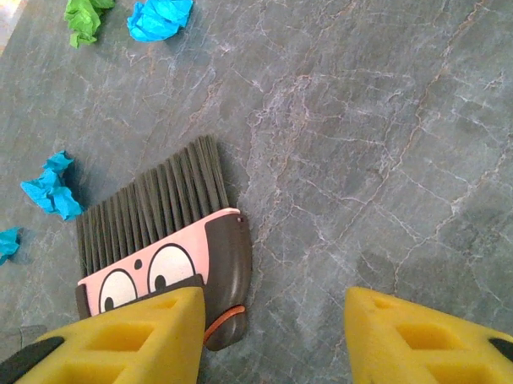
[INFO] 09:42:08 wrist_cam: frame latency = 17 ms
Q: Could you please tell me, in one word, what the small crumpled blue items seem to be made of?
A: Paper
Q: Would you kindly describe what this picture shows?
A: A brush with a cartoon face lies on a grey, marble-patterned surface near crumpled blue and green pieces, with yellow gripper fingers at the bottom of the view.
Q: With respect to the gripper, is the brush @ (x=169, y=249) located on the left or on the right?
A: Left
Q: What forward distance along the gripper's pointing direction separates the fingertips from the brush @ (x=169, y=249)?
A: 0.091 m
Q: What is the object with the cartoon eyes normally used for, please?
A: It is normally used for sweeping up dust and small debris.
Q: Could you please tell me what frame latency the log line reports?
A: 17 ms
